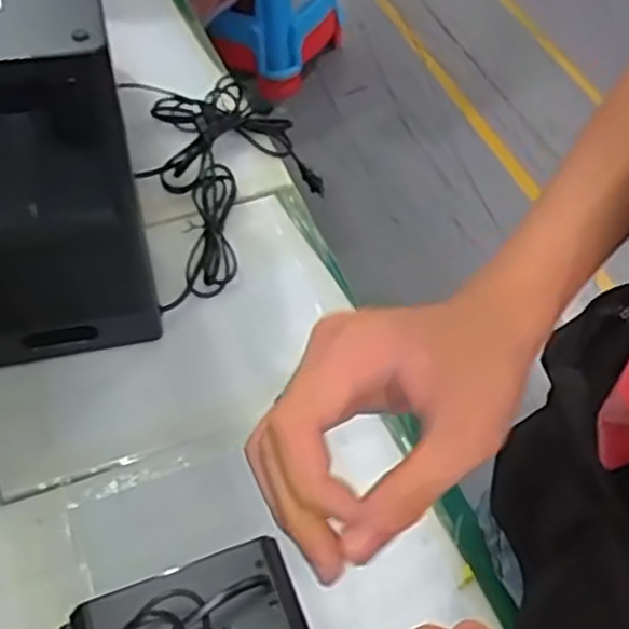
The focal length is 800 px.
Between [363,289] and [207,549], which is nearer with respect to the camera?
[207,549]

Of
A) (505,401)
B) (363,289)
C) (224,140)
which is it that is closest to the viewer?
(505,401)

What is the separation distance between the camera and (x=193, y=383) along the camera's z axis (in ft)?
2.680

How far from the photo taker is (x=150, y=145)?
104.8 cm

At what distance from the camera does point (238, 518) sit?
735 mm

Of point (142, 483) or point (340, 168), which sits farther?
point (340, 168)

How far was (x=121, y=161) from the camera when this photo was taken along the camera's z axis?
26.27 inches

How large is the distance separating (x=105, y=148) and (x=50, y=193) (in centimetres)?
6.3

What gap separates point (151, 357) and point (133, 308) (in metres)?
0.061

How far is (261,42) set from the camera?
7.037 feet

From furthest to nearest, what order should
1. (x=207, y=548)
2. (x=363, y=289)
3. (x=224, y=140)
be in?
(x=363, y=289)
(x=224, y=140)
(x=207, y=548)

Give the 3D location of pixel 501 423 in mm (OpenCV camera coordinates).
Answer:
(70, 40, 292)

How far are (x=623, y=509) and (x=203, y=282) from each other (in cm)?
55.8

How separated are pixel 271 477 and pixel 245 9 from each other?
2120 millimetres

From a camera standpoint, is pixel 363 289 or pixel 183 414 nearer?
pixel 183 414

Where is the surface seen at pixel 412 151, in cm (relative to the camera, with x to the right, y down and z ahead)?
(26.3, -43.0, 209.2)

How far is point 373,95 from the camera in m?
2.252

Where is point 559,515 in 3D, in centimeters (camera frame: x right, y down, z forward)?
(14.5, 11.8, 46.2)

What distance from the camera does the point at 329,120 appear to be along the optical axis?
2.079 meters

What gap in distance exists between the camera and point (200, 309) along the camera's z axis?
2.850 feet

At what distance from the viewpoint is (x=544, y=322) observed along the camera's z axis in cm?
33.4

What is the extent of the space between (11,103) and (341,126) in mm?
1555

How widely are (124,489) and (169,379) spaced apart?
0.393 ft
